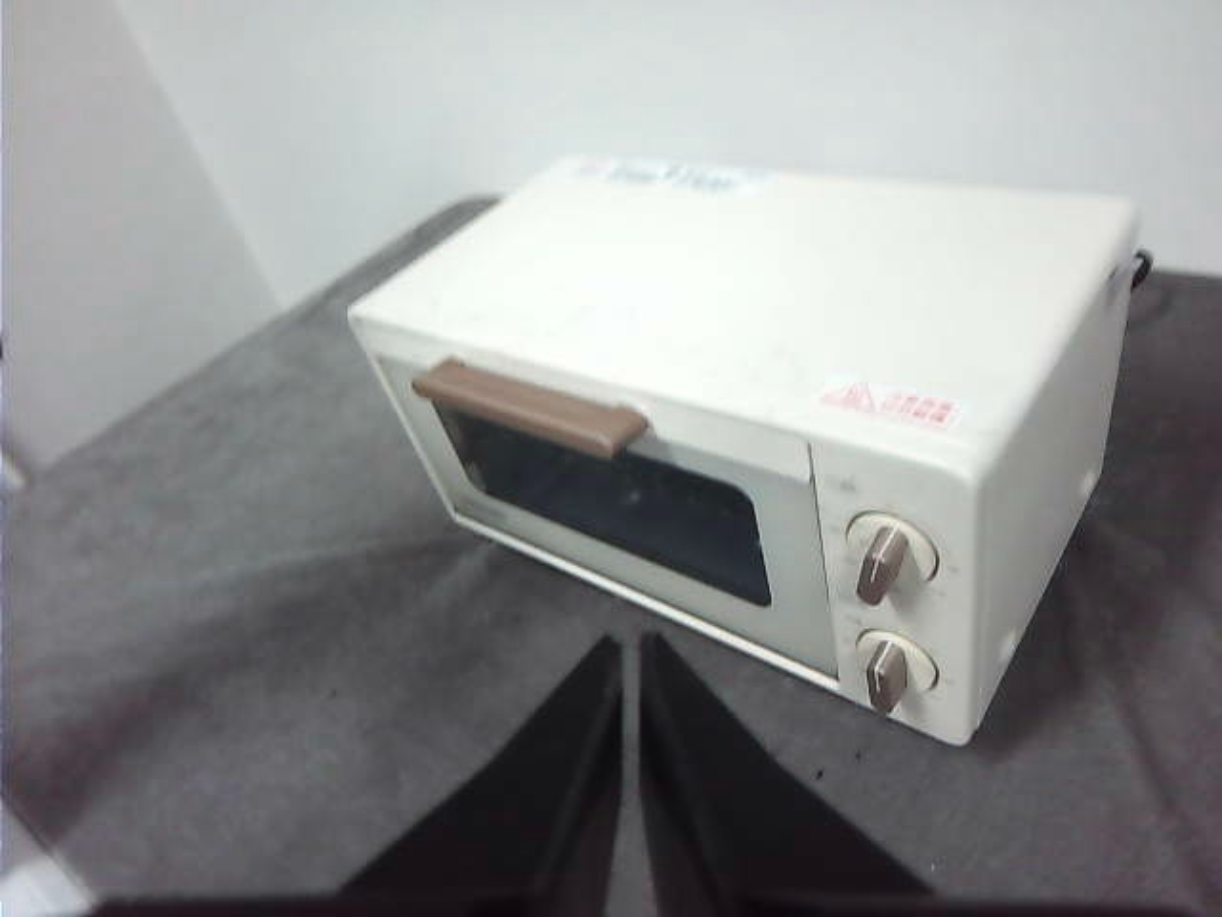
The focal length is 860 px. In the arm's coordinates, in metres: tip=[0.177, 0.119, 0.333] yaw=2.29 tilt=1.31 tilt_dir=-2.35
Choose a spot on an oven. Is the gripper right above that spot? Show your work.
Oven: pixel (764, 365)
Spot straight below the gripper: below the picture
Gap right in the picture ≈ 0.034 m
Gap up in the picture ≈ 0.232 m
Picture right, in the arm's axes = (cos(yaw), sin(yaw)) = (cos(2.29), sin(2.29)) = (-0.659, 0.752)
Picture up, in the arm's axes = (-sin(yaw), cos(yaw)) = (-0.752, -0.659)
Move = gap right × picture right + gap up × picture up = 0.034 × (-0.659, 0.752) + 0.232 × (-0.752, -0.659) = (-0.197, -0.127) m
New position = tip + move = (0.177, 0.119) + (-0.197, -0.127) = (-0.020, -0.008) m
Length of the move = √((-0.197)² + (-0.127)²) = 0.234 m
Lined up (within 0.02 m)? 0.234 ≥ 0.02, so no
